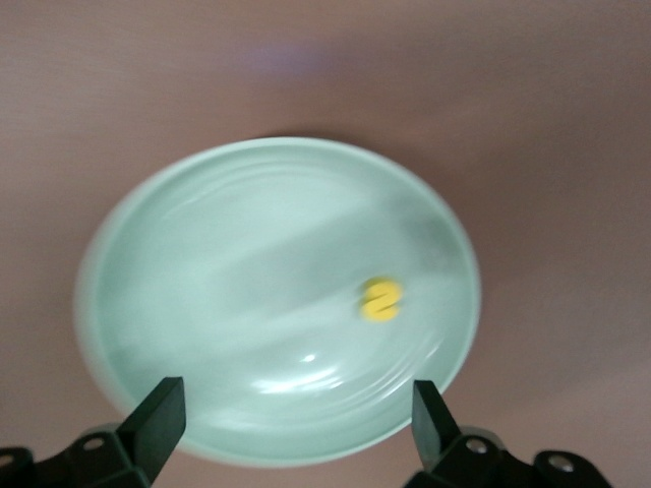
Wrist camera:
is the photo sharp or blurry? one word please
blurry
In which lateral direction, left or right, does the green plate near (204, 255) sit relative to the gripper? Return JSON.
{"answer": "left"}
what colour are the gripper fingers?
black
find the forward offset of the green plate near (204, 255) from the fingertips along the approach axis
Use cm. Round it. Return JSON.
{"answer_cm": 4}
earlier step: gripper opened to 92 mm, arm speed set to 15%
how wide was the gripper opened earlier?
92 mm
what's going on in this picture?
a small yellow object sits on a pale green plate on a brownish surface, with two black gripper fingers at the bottom edge.
